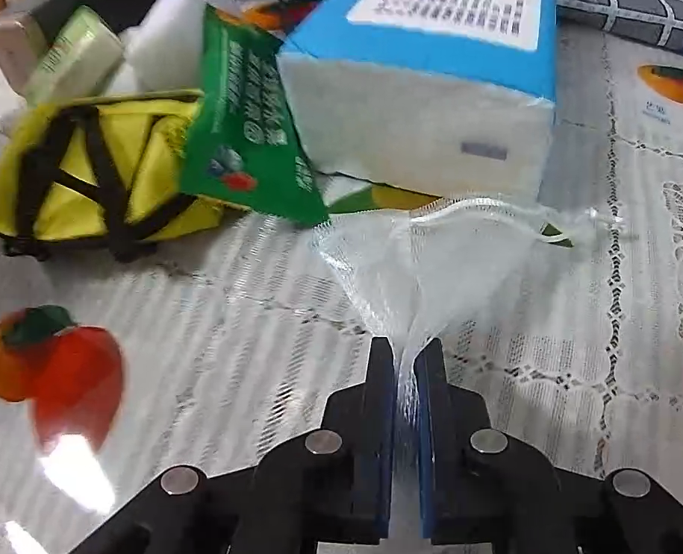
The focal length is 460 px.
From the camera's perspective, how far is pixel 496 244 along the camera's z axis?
135mm

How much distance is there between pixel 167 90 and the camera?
0.18 meters

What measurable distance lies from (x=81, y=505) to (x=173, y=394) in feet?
0.17

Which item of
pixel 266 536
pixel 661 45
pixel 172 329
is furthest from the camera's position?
pixel 661 45

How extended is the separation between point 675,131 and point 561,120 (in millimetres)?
64

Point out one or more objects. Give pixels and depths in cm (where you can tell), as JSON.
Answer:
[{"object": "blue tissue pack", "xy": [434, 56], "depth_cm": 12.3}, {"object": "thin white mesh drawstring bag", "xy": [441, 242]}, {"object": "green packet", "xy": [239, 123], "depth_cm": 16.0}]

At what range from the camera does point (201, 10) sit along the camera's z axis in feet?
0.57

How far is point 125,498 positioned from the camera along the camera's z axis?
4.79 inches

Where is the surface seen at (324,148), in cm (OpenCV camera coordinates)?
(-0.7, -4.7, 16.4)

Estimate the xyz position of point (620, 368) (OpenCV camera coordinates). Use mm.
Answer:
(86, 31, 123)

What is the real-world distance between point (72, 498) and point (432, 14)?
0.20 metres

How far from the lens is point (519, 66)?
0.12m

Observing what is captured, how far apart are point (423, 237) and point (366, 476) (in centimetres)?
8.7

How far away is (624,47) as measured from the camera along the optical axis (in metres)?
0.21

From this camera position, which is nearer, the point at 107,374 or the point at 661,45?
the point at 107,374

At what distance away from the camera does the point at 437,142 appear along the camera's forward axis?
142 mm

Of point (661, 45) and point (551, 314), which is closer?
point (551, 314)

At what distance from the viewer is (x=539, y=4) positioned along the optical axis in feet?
0.45
